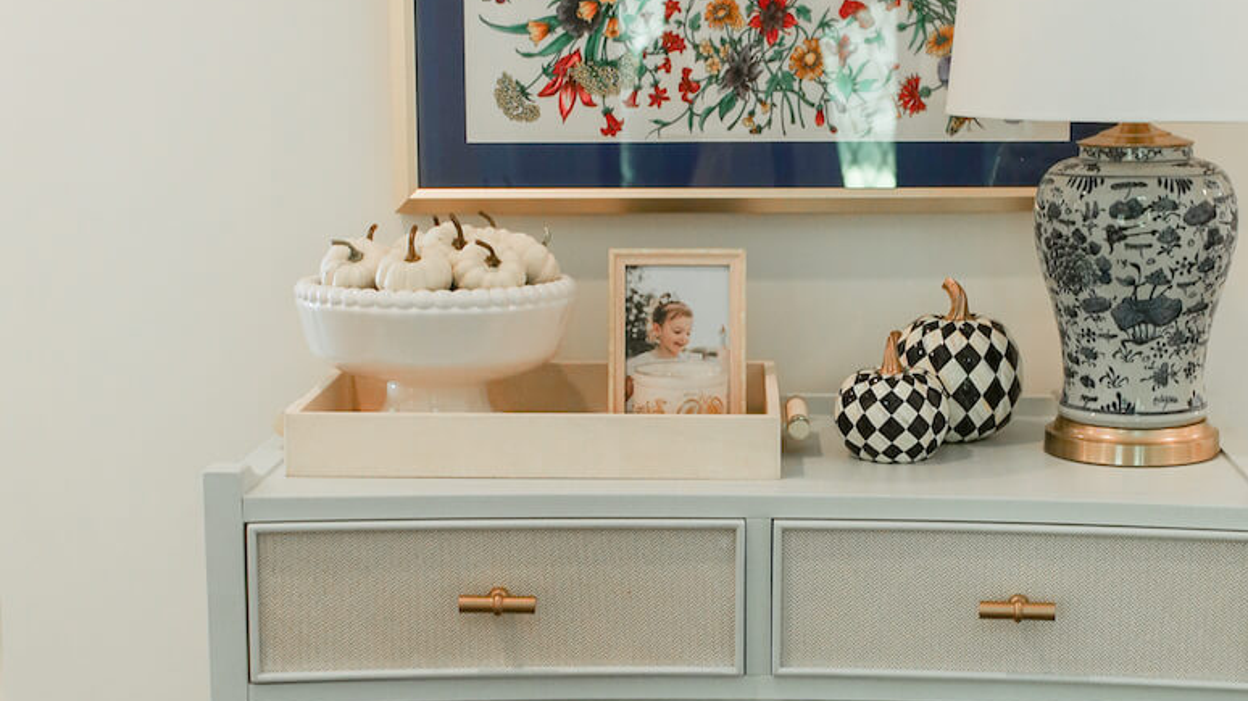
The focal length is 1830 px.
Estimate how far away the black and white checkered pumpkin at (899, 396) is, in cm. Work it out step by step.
Edge pixels: (891, 331), (891, 462)
Real size ≈ 13.2 cm
Apparent size = 462 - 331 = 131 px
Distance from the camera = focal length · real size / apparent size = 1830 · 13.2 / 131 = 184.4 cm
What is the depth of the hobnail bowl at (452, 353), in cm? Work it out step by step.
Edge pixels: (296, 304), (571, 302)
Real size ≈ 27.2 cm
Apparent size = √((571 - 296)² + (304 - 302)²) = 275 px
Distance from the camera = focal length · real size / apparent size = 1830 · 27.2 / 275 = 181.0 cm
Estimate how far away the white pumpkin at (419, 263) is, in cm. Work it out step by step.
Edge pixels: (375, 274), (454, 274)
Real size ≈ 7.8 cm
Apparent size = 454 - 375 = 79 px
Distance from the camera = focal length · real size / apparent size = 1830 · 7.8 / 79 = 180.7 cm
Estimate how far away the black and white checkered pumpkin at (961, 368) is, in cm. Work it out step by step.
Edge pixels: (924, 314), (995, 431)
Real size ≈ 14.3 cm
Apparent size = √((995 - 924)² + (431 - 314)²) = 137 px
Distance from the camera = focal length · real size / apparent size = 1830 · 14.3 / 137 = 191.0 cm
